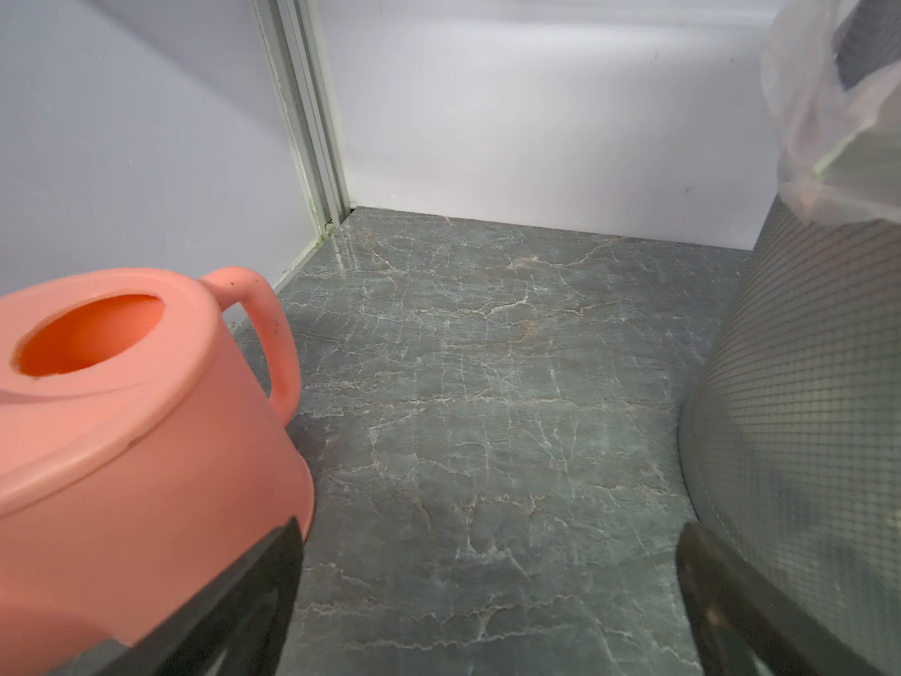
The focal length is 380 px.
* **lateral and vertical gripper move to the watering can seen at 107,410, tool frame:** Left 101 mm; up 23 mm.
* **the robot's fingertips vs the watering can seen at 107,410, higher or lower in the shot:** Lower.
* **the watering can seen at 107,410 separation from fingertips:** 106 mm.
